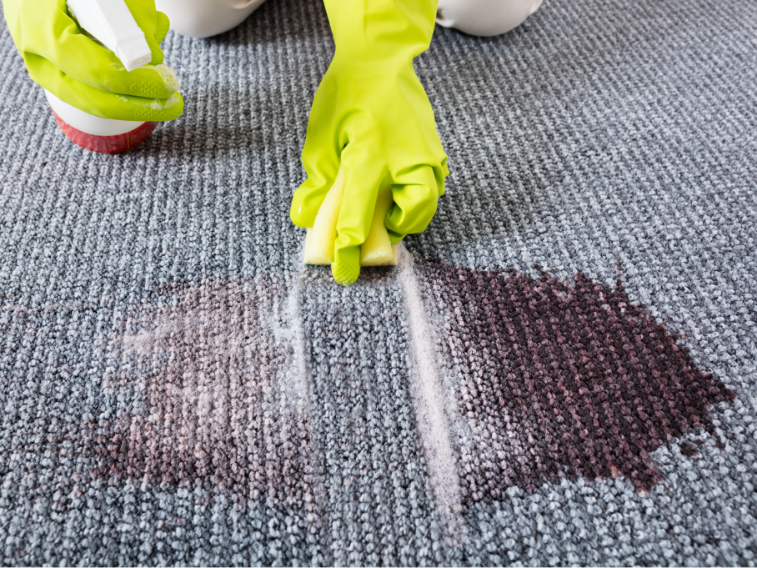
Please compute the straight-line distance between the purple wine stain located at column 562, row 379 and the yellow sponge located at column 330, row 220. Roughly is fine. 22 cm
For this image, is the purple wine stain located at column 562, row 379 less than 100 cm away from the camera? Return a boolean. true
camera to the point at column 185, row 356 distance pls
Roughly is fine. 51 cm
Next, the distance between the red bottle base located at column 107, row 141 and the cleaning foam trail located at column 429, row 405. Roughly is fine. 39 cm
what is distance between the point at column 185, row 356 and the point at column 754, row 436
Roughly is fine. 41 cm
What's the camera's distance to the yellow sponge? Roughly is fine. 56 cm
Between the point at column 52, row 37 and the point at column 338, row 246, how far is it? Roughly is fine. 28 cm
